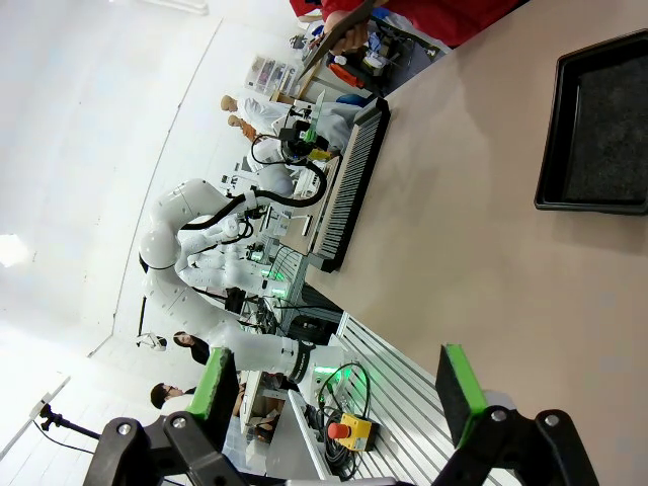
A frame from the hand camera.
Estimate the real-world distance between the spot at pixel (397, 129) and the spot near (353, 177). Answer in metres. 0.20m
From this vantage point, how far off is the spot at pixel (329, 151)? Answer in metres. 2.49m
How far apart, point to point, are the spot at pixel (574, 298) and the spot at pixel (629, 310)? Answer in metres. 0.06m
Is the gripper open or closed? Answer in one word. Open
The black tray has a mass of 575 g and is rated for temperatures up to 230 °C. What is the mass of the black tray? The black tray has a mass of 575 g.
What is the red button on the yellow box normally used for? Emergency stopping the robot
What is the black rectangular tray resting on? The black tray is on the tan tabletop.
